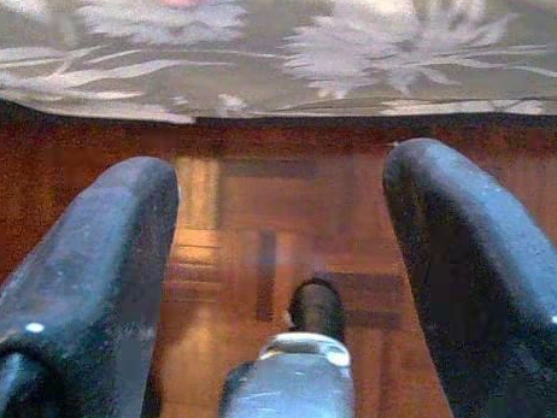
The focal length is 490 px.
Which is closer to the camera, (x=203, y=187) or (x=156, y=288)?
(x=156, y=288)

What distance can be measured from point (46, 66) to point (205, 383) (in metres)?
0.498

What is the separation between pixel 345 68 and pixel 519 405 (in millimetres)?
385

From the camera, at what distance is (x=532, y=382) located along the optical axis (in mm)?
59

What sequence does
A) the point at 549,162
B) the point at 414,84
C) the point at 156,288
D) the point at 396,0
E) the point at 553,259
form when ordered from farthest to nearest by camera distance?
1. the point at 549,162
2. the point at 414,84
3. the point at 396,0
4. the point at 156,288
5. the point at 553,259

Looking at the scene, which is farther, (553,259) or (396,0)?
(396,0)

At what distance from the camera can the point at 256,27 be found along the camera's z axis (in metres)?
0.348

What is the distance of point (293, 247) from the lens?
699 mm

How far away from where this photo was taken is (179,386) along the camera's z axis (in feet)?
2.345

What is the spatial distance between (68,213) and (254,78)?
391 mm

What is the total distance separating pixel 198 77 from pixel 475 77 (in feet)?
0.829

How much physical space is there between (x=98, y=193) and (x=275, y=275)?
2.090 feet

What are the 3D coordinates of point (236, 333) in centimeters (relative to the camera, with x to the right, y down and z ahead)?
(-6.3, 18.3, 70.8)

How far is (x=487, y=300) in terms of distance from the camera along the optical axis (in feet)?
0.209

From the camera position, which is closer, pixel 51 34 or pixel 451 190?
pixel 451 190

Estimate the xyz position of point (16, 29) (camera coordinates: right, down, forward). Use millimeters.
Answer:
(-194, -132, 346)

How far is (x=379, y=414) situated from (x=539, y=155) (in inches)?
16.86

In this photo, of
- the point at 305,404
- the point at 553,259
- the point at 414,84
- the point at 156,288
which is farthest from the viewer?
the point at 414,84

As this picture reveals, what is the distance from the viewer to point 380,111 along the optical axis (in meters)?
0.529

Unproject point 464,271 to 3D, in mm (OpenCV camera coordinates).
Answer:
(27, 9, 69)

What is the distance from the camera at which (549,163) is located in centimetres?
66.0

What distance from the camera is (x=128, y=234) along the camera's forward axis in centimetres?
6.7

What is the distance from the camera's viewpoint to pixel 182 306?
71.4 centimetres
